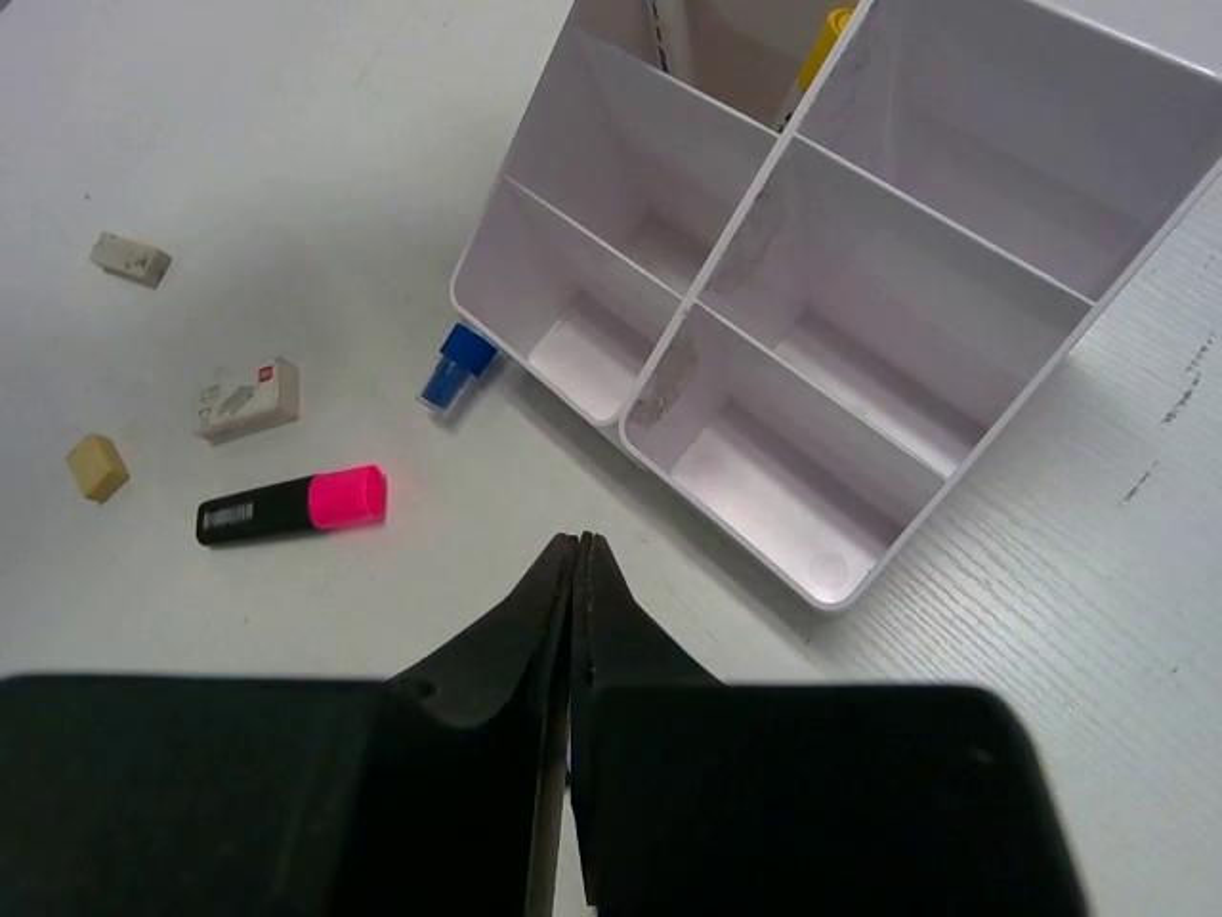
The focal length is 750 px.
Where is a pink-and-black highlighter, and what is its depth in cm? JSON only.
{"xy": [329, 501], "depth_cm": 35.0}
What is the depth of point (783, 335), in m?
0.313
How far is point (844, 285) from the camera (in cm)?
27.0
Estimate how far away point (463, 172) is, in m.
0.402
